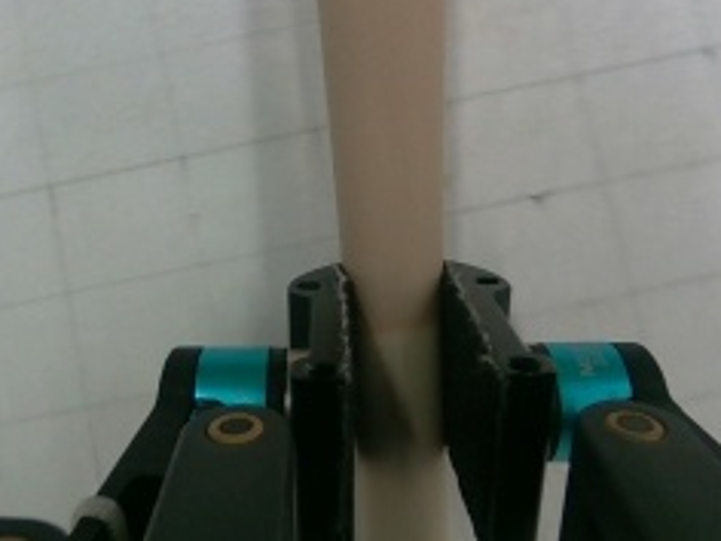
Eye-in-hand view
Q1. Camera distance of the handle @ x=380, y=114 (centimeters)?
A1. 8.5 centimeters

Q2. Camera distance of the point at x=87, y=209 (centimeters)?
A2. 11.2 centimeters

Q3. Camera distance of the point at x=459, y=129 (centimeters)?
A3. 11.5 centimeters

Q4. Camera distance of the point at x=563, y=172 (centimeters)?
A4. 11.4 centimeters

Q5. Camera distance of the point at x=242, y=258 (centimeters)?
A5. 11.1 centimeters

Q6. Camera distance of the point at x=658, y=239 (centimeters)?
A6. 11.4 centimeters

